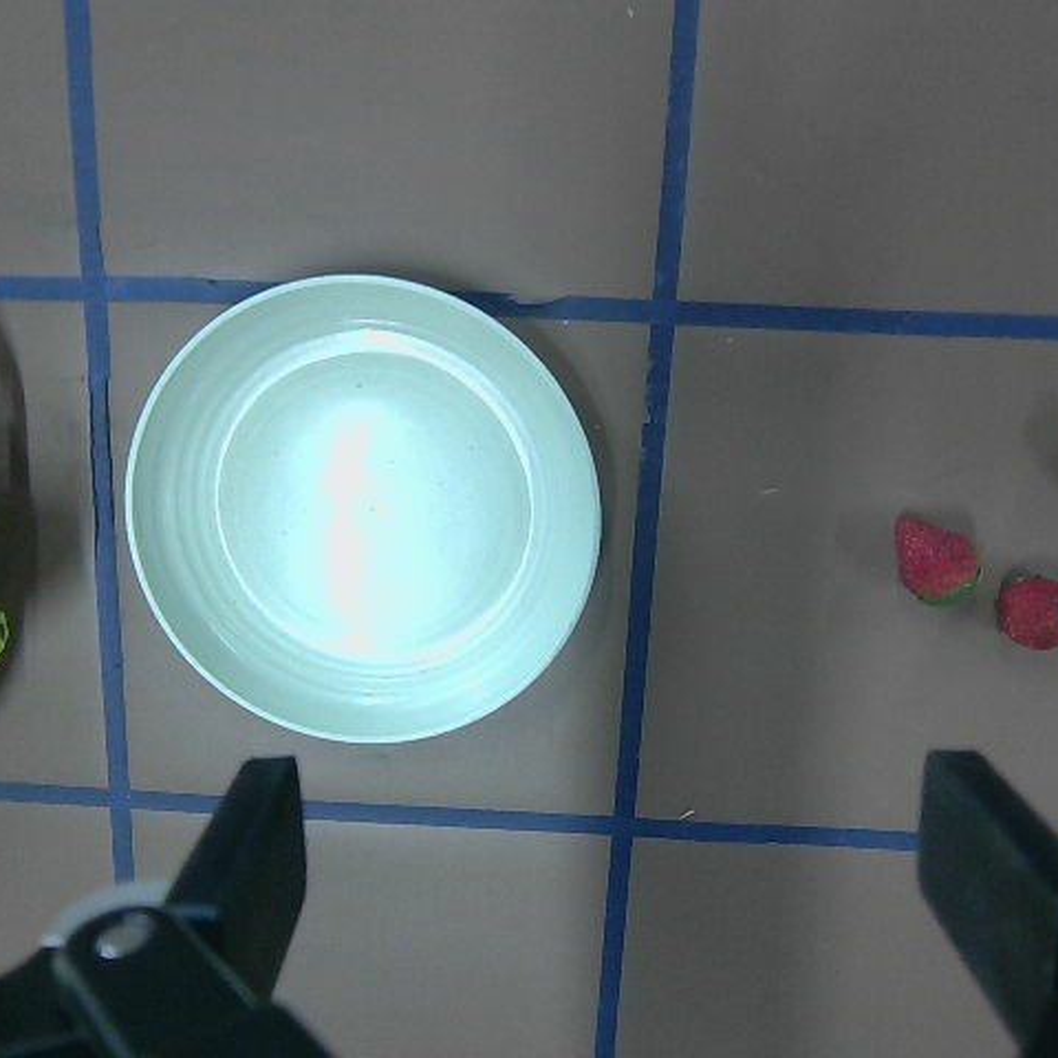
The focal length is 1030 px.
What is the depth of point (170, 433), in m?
0.420
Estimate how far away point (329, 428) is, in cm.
43.1
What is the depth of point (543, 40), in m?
0.400
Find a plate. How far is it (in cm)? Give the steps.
Pixel: (364, 501)
Opposite edges: (126, 509), (598, 509)
Apparent span = 598 − 126 = 472 px
Physical span ≈ 19.3 cm
Distance = focal length × physical span / apparent span = 1030 × 19.3 / 472 = 42.1 cm
